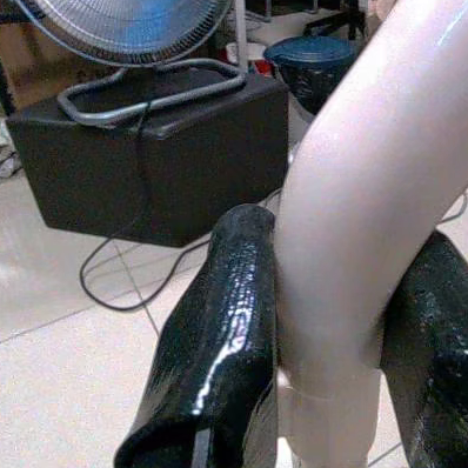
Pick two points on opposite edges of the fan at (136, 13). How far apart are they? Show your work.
Physical size ≈ 35.4 cm
Opposite edges: (33, 21), (230, 6)
Size in pixels = √((230 − 33)² + (21 − 6)²) = 198 px
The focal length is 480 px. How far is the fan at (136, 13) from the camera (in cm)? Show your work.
Depth = focal length × physical size / size in pixels = 480 × 35.4 / 198 = 85.8 cm
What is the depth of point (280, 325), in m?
0.079
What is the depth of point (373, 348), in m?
0.080
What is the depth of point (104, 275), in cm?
95.4
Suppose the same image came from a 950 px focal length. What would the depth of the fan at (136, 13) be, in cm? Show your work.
Depth = focal length × physical size / size in pixels = 950 × 35.4 / 198 = 169.8 cm
